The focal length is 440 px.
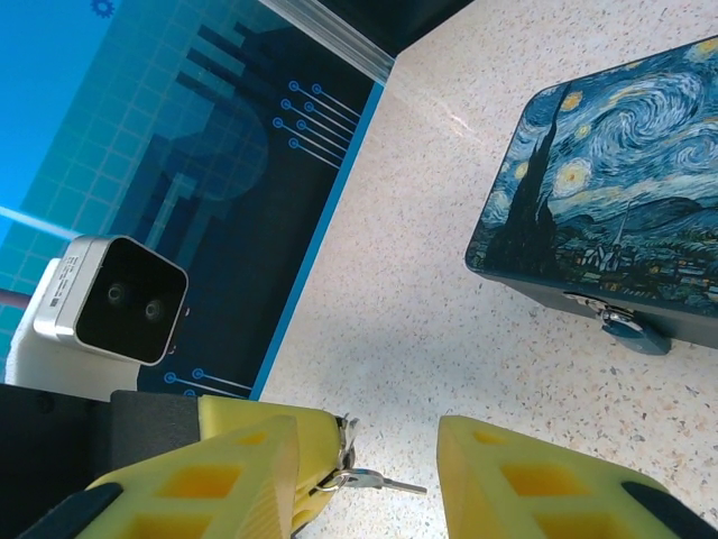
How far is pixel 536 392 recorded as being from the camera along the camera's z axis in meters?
0.288

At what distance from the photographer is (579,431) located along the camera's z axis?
255mm

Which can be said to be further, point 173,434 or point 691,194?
point 691,194

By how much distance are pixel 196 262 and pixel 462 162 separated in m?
0.462

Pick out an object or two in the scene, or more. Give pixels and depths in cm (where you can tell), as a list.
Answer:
- padlock [645,339]: 22.2 cm
- box [606,191]: 21.3 cm
- silver clasp [611,314]: 22.1 cm
- key [376,483]

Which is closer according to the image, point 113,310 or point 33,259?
point 113,310

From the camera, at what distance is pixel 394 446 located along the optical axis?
386mm

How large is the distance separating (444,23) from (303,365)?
1.785 ft

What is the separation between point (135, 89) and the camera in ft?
2.174

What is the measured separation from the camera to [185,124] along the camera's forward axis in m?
0.698

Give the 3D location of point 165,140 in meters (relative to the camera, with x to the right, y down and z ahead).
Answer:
(-0.307, -0.209, 0.686)

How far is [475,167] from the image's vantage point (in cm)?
44.5

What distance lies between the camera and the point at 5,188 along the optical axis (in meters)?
0.597

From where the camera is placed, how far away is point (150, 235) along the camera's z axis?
684mm

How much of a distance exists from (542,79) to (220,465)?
0.445 metres

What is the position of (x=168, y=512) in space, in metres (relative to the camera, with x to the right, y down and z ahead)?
(-0.026, 0.032, 0.058)

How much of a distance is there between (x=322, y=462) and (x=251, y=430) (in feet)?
0.136

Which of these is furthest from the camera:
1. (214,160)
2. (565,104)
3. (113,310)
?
(214,160)
